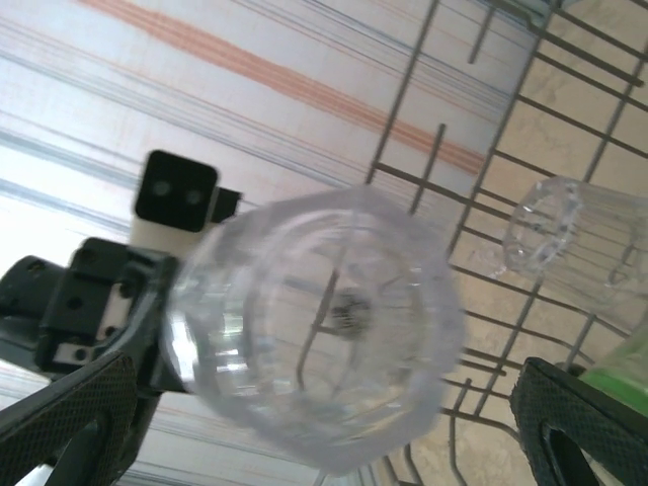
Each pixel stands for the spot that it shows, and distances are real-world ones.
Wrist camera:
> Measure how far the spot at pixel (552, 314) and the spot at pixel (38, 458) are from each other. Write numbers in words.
Seventeen inches.
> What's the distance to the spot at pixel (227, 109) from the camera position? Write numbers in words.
Twenty-four inches.
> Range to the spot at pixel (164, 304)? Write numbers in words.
Six inches.
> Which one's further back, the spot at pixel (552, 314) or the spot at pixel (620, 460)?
The spot at pixel (552, 314).
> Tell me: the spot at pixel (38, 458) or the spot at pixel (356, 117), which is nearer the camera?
The spot at pixel (38, 458).
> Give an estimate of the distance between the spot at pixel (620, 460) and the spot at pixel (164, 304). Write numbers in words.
Five inches.
